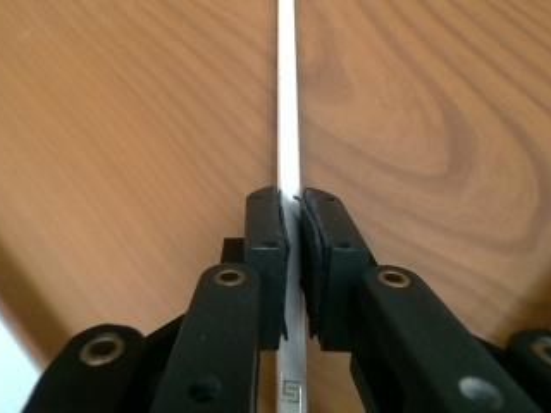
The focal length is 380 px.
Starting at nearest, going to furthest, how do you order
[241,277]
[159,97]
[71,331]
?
[241,277] → [71,331] → [159,97]

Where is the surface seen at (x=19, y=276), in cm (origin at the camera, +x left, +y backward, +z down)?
(7.3, -10.3, 2.0)

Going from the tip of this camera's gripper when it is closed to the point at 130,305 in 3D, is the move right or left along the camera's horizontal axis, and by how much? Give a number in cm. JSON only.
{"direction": "left", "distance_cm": 4.5}

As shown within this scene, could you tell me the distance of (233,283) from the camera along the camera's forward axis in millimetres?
69

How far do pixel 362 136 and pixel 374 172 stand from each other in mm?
13

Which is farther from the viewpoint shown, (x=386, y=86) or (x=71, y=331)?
(x=386, y=86)

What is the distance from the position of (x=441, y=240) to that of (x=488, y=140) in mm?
39

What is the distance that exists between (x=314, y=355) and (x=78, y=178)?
0.286ft

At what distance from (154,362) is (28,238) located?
0.073m

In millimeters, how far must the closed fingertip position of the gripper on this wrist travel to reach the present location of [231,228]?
17

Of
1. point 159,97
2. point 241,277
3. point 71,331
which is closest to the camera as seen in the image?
point 241,277

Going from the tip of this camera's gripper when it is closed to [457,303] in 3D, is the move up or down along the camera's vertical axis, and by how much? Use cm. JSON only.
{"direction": "down", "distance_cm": 2.2}

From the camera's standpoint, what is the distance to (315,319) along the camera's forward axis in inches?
3.19

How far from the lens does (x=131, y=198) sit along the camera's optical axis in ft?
0.372

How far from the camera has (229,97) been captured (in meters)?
0.125

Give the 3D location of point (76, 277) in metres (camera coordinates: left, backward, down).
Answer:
(0.058, -0.106, 0.021)

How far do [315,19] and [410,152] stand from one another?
0.059m

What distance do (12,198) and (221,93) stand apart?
0.073 m

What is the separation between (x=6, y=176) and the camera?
0.112m

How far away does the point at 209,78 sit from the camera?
0.414ft

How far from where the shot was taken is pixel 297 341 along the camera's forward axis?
8.8cm

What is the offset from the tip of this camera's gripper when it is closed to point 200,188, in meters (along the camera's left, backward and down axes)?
(0.027, -0.003, -0.012)

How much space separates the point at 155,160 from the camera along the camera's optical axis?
117 mm

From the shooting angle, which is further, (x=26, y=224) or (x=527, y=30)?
(x=527, y=30)

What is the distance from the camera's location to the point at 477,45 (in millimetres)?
137

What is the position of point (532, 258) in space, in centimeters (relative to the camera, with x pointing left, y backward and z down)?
(-7.9, -11.8, 1.6)
